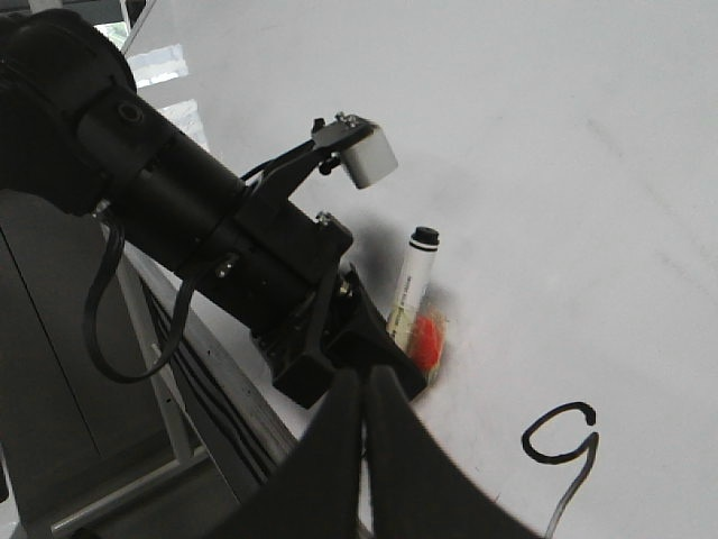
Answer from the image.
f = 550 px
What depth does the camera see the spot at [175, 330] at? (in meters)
Looks like 0.29 m.
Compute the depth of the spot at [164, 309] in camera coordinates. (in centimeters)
51 cm from the camera.
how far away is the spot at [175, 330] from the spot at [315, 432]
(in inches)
9 in
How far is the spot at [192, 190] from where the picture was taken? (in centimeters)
It's roughly 25 cm from the lens.
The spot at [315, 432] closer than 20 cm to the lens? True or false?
True.
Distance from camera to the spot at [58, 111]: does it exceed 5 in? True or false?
True.
